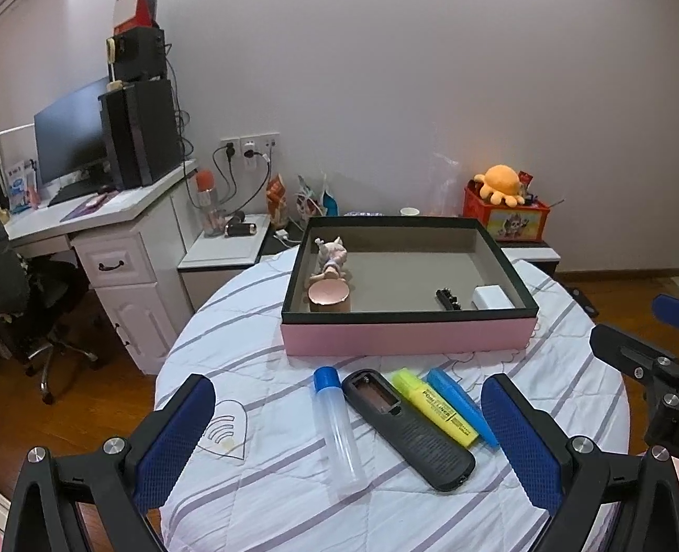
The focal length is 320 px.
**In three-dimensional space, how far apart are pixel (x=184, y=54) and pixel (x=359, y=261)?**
116.8 centimeters

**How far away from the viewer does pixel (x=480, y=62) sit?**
98.5 centimeters

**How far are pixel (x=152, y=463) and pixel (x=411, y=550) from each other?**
20.5 centimeters

